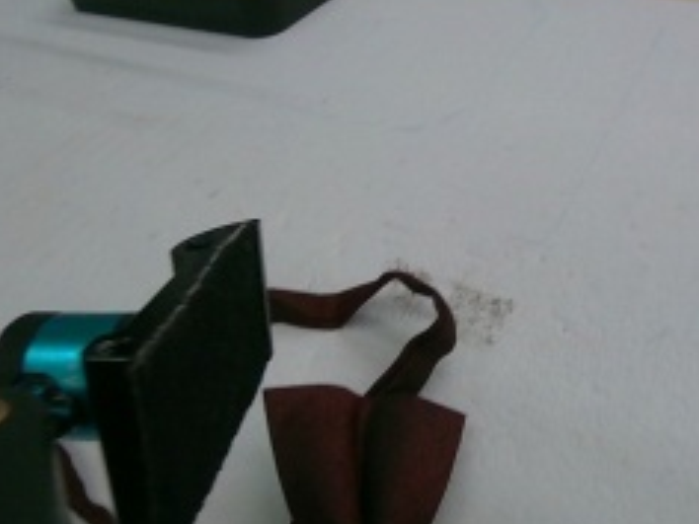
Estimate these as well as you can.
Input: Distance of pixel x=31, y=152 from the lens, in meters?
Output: approximately 0.353 m
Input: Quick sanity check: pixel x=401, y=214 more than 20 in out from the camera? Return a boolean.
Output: false
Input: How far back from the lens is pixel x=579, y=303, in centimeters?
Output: approximately 21.8 cm
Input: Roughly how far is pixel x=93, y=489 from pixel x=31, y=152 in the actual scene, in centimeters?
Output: approximately 21.6 cm
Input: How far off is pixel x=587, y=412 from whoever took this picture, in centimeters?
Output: approximately 18.7 cm
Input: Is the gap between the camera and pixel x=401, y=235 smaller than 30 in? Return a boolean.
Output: true
